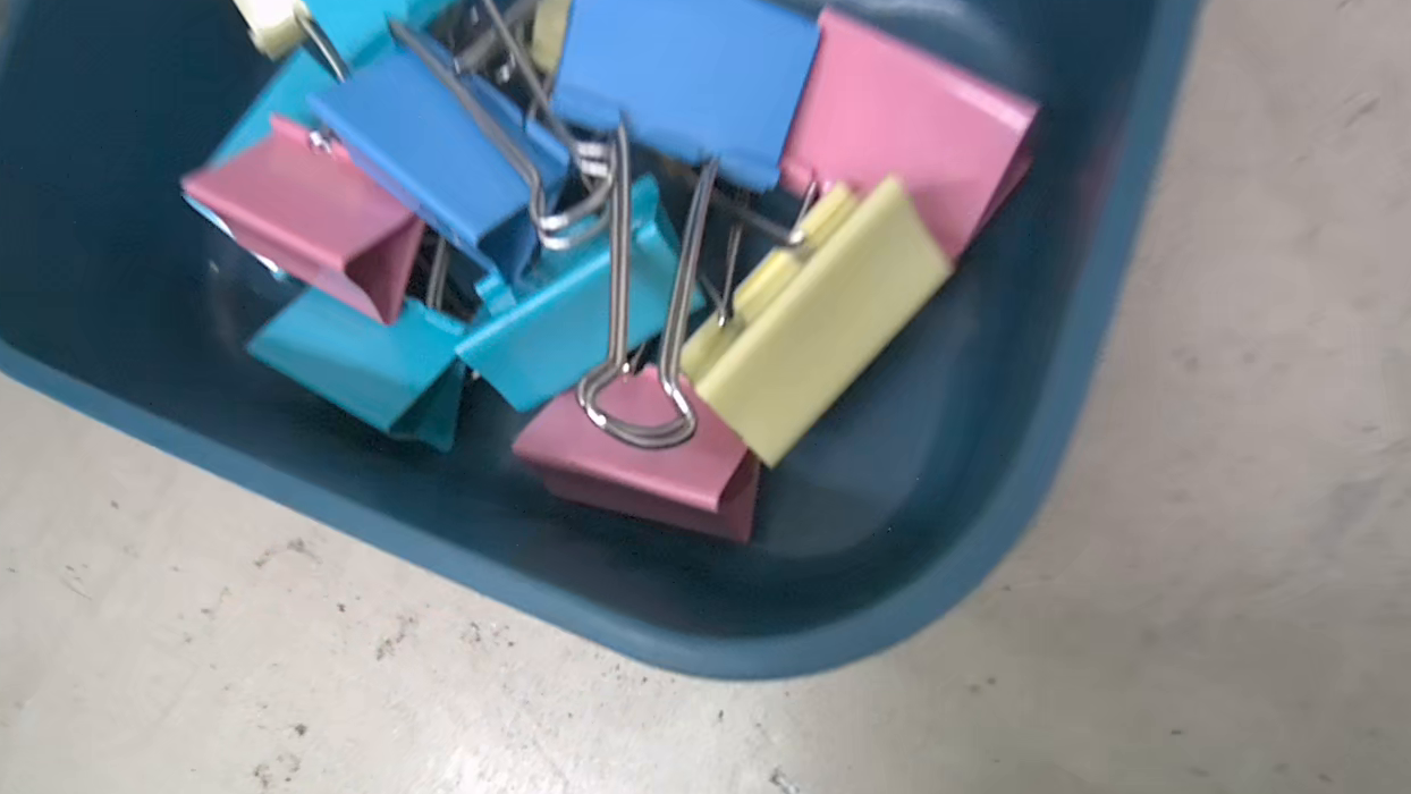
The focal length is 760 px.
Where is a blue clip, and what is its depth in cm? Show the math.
Location: (686, 59)
Edges: (569, 18), (798, 103)
Size in pixels = sqrt((798 - 569)^2 + (103 - 18)^2) = 244 px
True size ≈ 5.2 cm
Distance = focal length * true size / size in pixels = 760 * 5.2 / 244 = 16.2 cm
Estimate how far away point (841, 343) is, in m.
0.153
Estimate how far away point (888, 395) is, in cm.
17.1
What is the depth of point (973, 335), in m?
0.167
